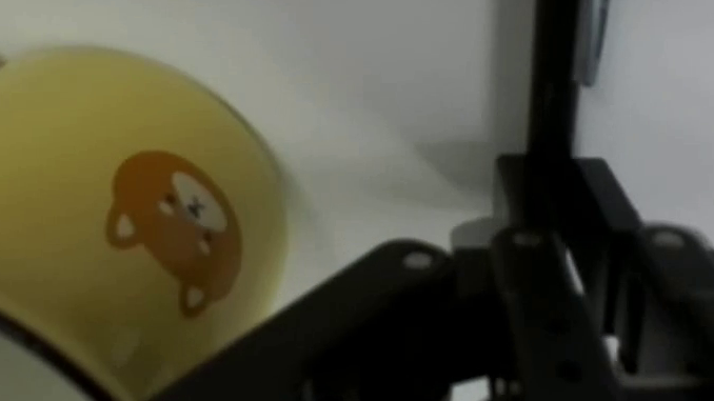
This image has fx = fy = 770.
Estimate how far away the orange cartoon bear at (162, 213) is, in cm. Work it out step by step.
Actual span ≈ 2.9 cm
Endpoints: (118, 169), (233, 282)
Span in pixels = √((233 − 118)² + (282 − 169)²) = 161 px
Depth = focal length × actual span / span in pixels = 770 × 2.9 / 161 = 13.9 cm
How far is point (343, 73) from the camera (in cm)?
17.3
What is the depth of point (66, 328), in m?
0.10
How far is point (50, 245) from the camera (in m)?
0.11
